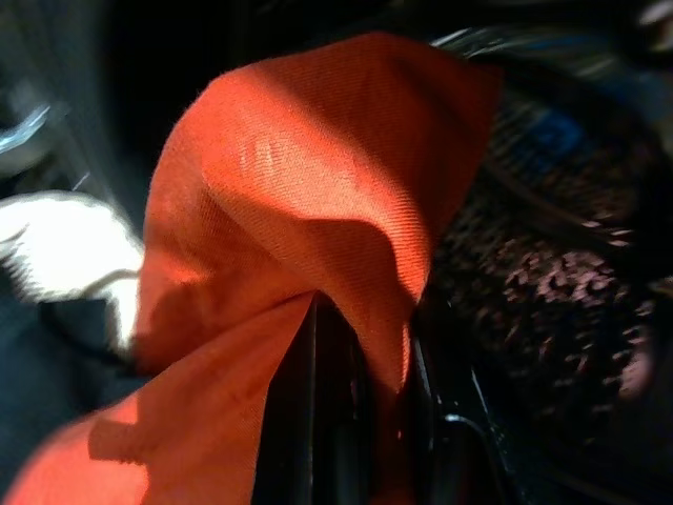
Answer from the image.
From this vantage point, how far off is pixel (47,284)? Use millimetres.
216 mm

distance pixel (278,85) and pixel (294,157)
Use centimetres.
1.6 cm

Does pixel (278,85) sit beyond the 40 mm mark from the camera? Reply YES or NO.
YES

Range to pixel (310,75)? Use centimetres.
9.1 cm

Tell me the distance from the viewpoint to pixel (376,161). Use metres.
0.090 m

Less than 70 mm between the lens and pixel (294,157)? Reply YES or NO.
NO

